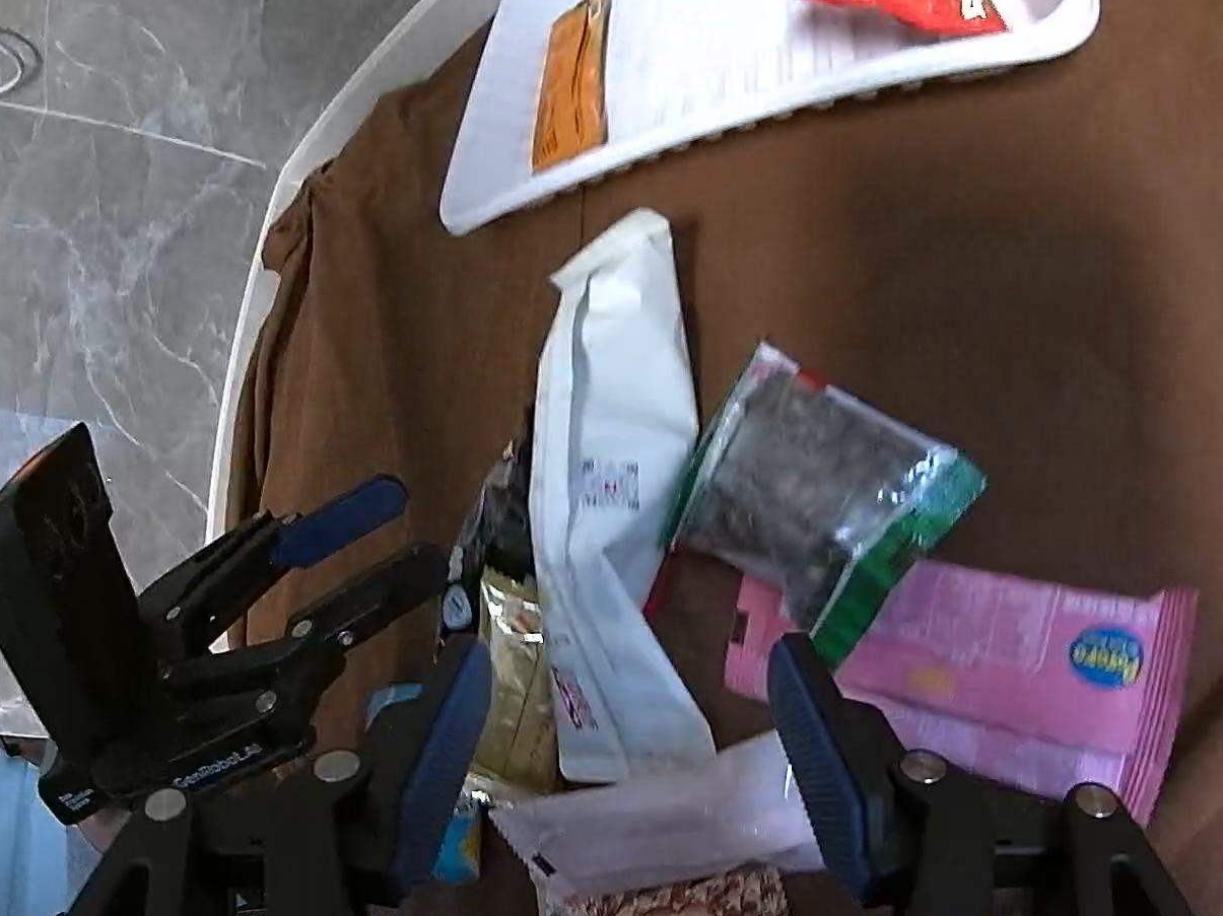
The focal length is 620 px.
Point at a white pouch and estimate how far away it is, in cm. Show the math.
Pixel: (615, 409)
Edge pixels: (529, 500), (673, 493)
Span in the image = √((673 - 529)² + (500 - 493)²) = 144 px
Real span ≈ 4.2 cm
Depth = focal length × real span / span in the image = 620 × 4.2 / 144 = 18.1 cm
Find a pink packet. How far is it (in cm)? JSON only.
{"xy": [1049, 688], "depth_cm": 10.6}
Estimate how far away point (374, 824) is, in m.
0.067
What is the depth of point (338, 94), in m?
0.408
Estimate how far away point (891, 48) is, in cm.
14.9
